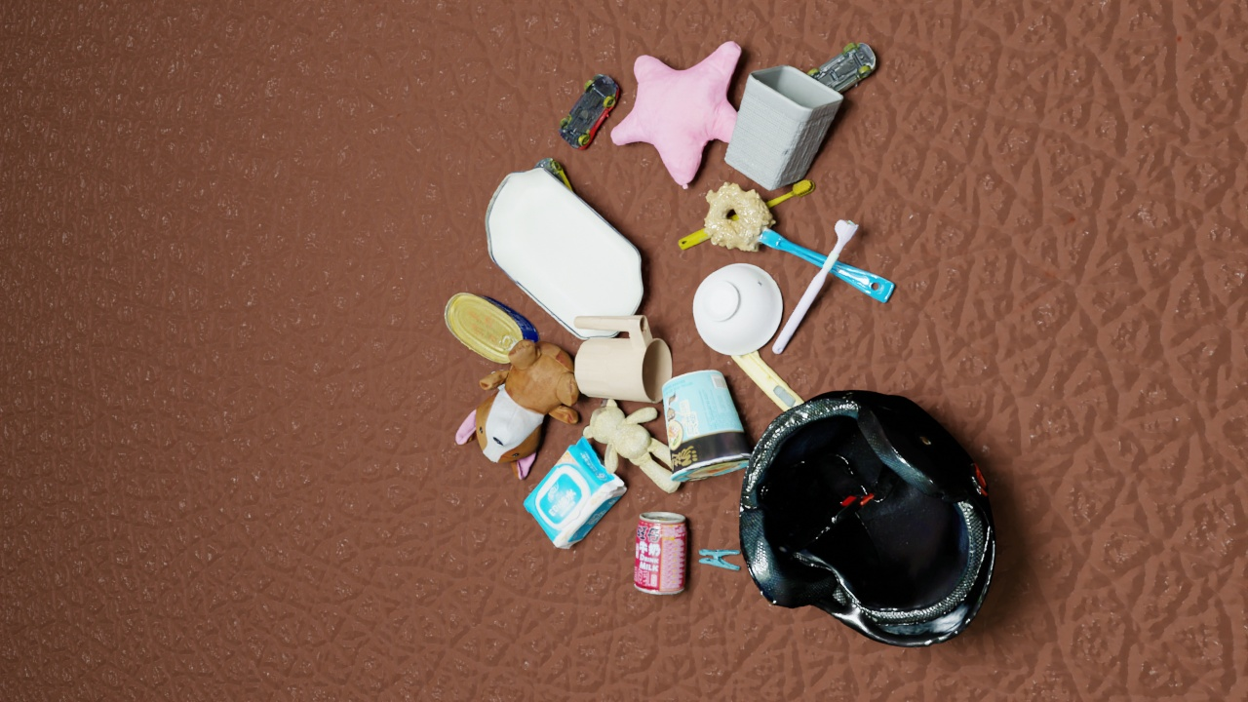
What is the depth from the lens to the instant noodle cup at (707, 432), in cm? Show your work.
Edges: (695, 371), (711, 477)
Physical span parallel to the image plane ≈ 13.3 cm
Apparent span = sqrt((711 - 695)^2 + (477 - 371)^2) = 107 px
Focal length ≈ 890 px
Depth = focal length * physical span / apparent span = 890 * 13.3 / 107 = 110.6 cm
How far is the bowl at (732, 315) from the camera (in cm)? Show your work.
Edges: (738, 263), (738, 355)
Physical span parallel to the image plane ≈ 11.4 cm
Apparent span = 355 - 263 = 92 px
Depth = focal length * physical span / apparent span = 890 * 11.4 / 92 = 110.3 cm
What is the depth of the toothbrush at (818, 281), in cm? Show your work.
Edges: (849, 220), (780, 353)
Physical span parallel to the image plane ≈ 17.8 cm
Apparent span = sqrt((849 - 780)^2 + (353 - 220)^2) = 150 px
Depth = focal length * physical span / apparent span = 890 * 17.8 / 150 = 105.6 cm
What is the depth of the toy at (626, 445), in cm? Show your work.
Edges: (605, 401), (674, 492)
Physical span parallel to the image plane ≈ 15.1 cm
Apparent span = sqrt((674 - 605)^2 + (492 - 401)^2) = 114 px
Depth = focal length * physical span / apparent span = 890 * 15.1 / 114 = 117.9 cm
